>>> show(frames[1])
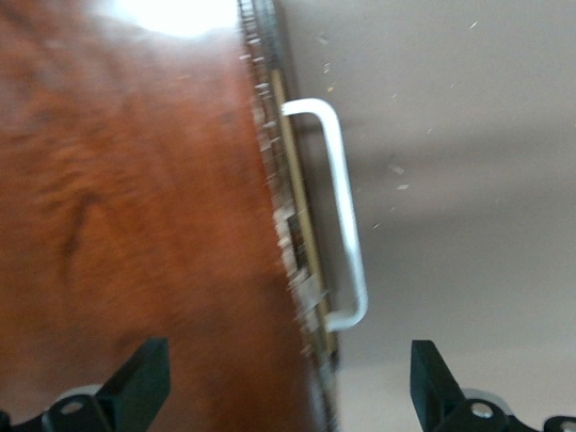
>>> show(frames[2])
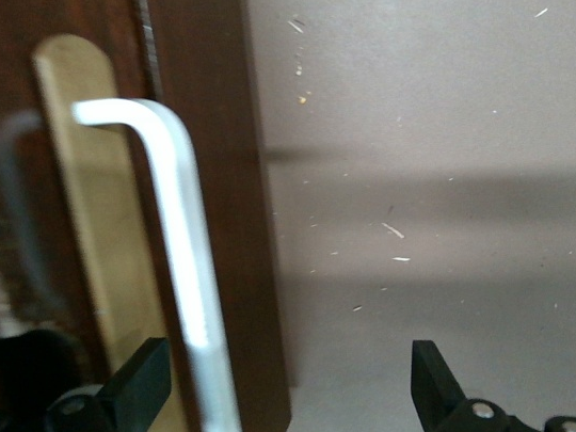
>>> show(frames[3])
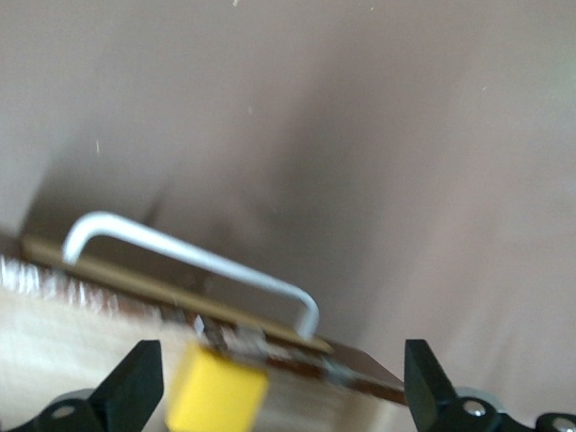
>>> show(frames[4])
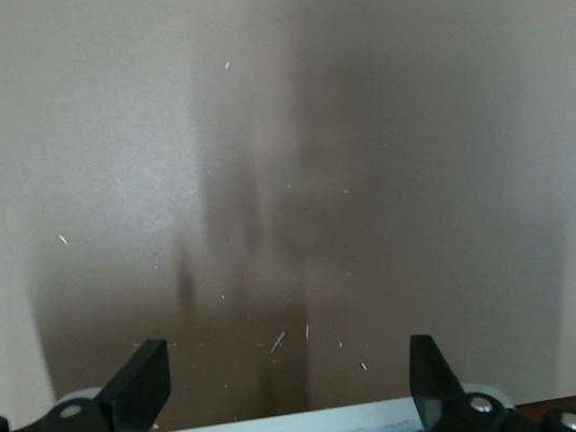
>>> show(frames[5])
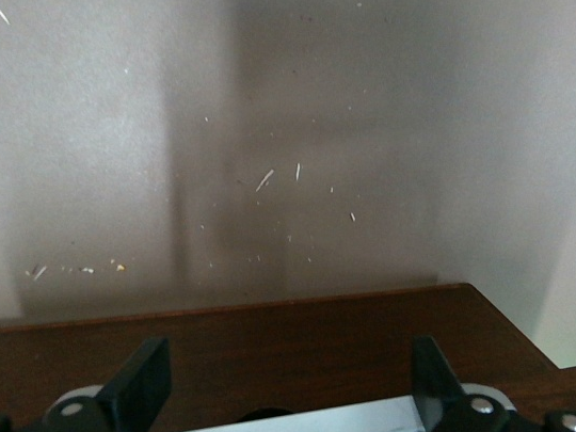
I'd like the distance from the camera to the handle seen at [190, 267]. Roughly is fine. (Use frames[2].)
It's roughly 14 centimeters from the lens.
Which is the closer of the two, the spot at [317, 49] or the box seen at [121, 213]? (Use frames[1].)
The box seen at [121, 213] is nearer the lens.
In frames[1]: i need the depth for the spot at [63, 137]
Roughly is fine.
Approximately 21 centimeters.
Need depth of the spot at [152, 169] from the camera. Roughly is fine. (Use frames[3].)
Approximately 39 centimeters.
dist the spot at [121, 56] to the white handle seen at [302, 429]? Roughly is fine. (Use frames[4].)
Around 21 centimeters, point to point.
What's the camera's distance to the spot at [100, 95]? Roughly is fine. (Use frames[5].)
Looks like 22 centimeters.
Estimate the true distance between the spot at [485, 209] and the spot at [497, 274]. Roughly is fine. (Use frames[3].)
That's roughly 9 centimeters.
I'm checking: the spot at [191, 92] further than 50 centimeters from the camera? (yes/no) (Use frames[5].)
no
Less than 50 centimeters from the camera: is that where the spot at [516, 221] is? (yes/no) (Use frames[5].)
yes
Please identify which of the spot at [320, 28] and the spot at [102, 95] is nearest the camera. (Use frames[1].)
I'd say the spot at [102, 95].
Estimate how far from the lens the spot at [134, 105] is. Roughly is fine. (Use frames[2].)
Roughly 13 centimeters from the viewpoint.
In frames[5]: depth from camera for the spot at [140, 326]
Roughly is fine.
About 26 centimeters.
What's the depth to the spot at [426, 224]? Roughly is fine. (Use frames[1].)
Somewhere near 43 centimeters.
